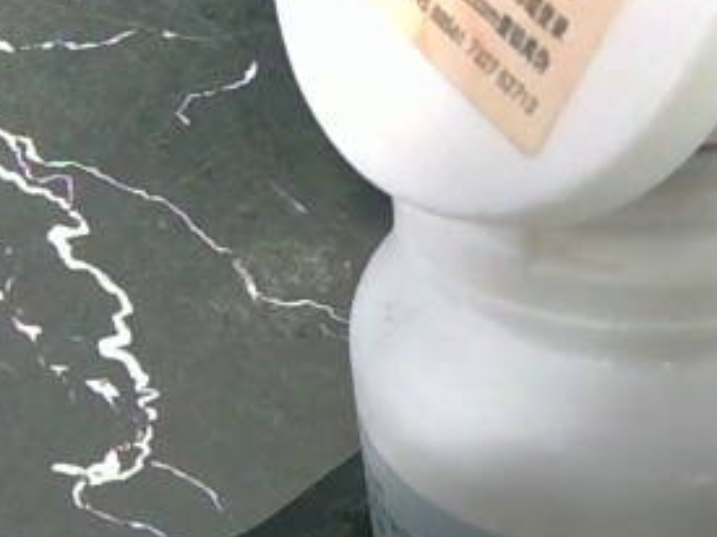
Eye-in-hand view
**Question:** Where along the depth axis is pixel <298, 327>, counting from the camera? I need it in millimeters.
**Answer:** about 172 millimeters

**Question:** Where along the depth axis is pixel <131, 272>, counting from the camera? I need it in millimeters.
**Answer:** about 171 millimeters

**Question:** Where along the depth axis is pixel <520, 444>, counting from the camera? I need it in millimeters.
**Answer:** about 83 millimeters

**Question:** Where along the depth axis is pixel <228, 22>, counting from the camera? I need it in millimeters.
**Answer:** about 151 millimeters

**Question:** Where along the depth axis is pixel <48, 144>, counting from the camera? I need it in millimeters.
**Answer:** about 163 millimeters

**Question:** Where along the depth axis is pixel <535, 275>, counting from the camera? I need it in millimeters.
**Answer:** about 78 millimeters

